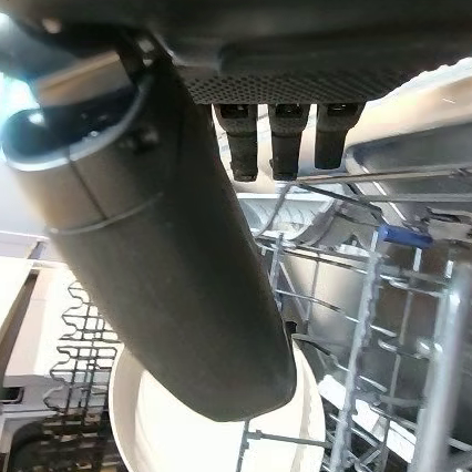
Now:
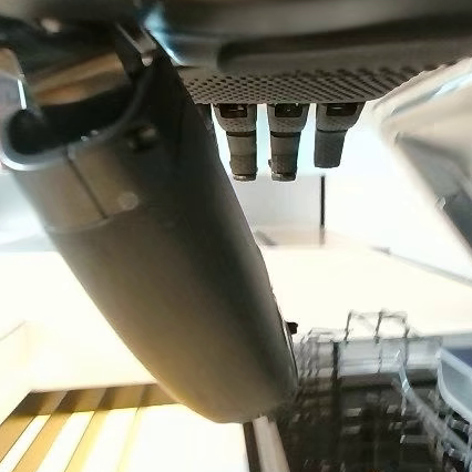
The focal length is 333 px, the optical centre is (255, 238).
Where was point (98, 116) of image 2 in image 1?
on the gripper
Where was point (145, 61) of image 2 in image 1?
on the gripper
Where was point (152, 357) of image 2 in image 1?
on the gripper
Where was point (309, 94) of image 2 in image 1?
on the gripper
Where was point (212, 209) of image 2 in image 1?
on the gripper
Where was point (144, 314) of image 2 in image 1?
on the gripper
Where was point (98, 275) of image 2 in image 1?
on the gripper
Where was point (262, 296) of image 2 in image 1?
on the gripper
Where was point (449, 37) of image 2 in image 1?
on the gripper
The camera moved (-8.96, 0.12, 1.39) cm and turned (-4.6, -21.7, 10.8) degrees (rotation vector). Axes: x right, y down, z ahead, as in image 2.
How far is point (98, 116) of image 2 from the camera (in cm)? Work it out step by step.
Same point in image 1: it moves with the camera, so can't triangulate
Depth by eye ≈ 5.2 cm
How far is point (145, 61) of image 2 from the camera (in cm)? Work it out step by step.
Same point in image 1: it moves with the camera, so can't triangulate
Depth by eye ≈ 5.5 cm
